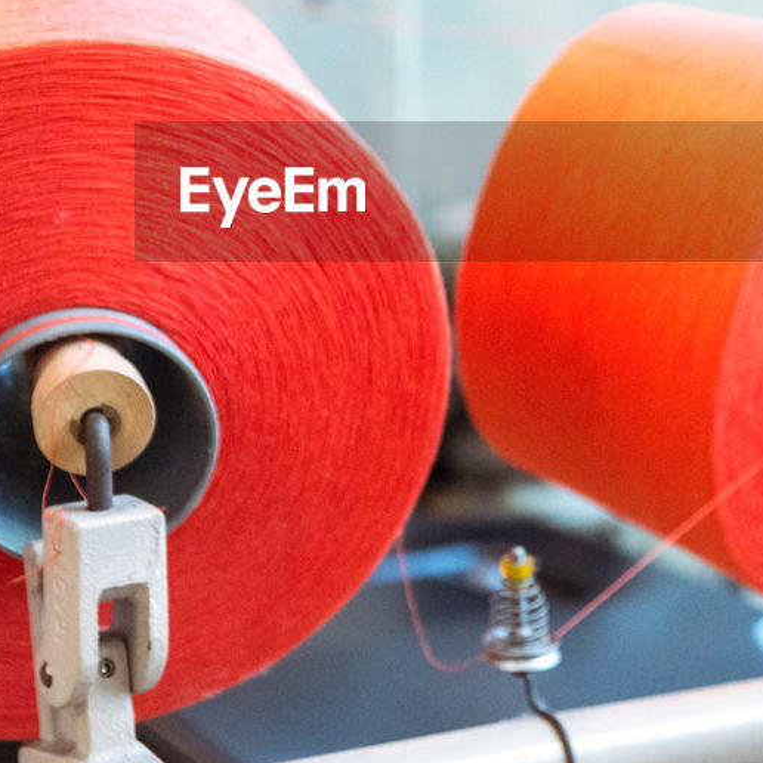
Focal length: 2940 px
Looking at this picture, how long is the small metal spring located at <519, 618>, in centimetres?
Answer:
~3.5 cm.
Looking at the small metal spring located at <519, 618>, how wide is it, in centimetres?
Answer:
~1.7 cm.
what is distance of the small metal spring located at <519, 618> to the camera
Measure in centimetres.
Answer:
~83.2 cm.
